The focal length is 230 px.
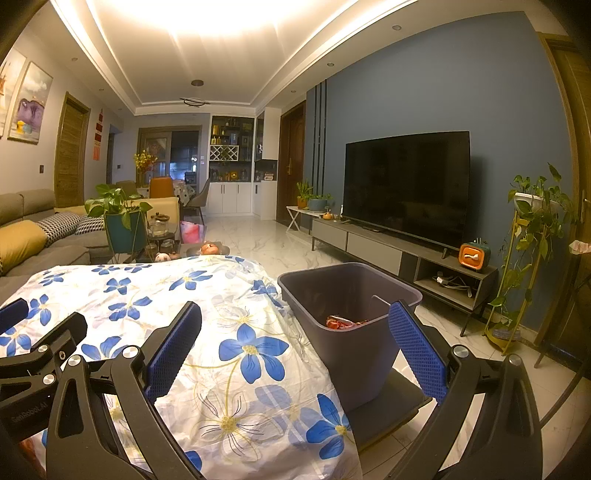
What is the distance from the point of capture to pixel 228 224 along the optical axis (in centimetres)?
417.0

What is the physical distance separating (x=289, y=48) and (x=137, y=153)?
154.07 inches

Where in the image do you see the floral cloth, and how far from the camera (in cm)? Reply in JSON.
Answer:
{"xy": [207, 332], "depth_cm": 29.8}

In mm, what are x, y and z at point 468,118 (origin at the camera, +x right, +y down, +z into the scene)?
(1316, -944, 1169)

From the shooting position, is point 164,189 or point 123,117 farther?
point 123,117

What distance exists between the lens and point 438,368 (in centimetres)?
6.1

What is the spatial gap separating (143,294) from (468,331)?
5.381 feet

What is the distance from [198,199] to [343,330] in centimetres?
379.6

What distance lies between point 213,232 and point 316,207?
5.728 feet

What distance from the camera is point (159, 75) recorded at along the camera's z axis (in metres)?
2.477

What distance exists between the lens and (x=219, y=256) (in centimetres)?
62.2

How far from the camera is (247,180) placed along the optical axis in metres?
5.171

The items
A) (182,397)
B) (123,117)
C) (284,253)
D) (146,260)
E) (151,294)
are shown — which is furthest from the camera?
(123,117)

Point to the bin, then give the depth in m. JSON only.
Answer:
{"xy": [347, 351], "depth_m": 0.304}

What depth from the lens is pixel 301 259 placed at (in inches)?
96.80

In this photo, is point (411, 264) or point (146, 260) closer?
point (146, 260)

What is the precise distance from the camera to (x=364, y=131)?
2.288 metres

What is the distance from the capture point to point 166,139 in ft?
13.816

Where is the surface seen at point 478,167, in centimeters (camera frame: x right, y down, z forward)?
(133.1, -53.9, 119.3)
